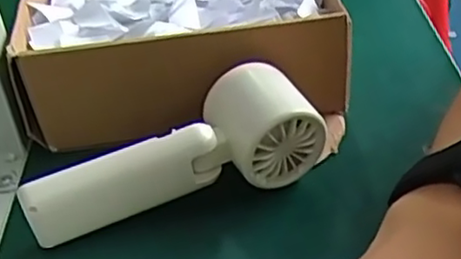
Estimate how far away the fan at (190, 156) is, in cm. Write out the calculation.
Edge pixels: (41, 247), (308, 101)
Actual size ≈ 16.6 cm
Size in pixels = √((308 - 41)² + (247 - 101)²) = 304 px
Focal length ≈ 660 px
Depth = focal length × actual size / size in pixels = 660 × 16.6 / 304 = 36.0 cm
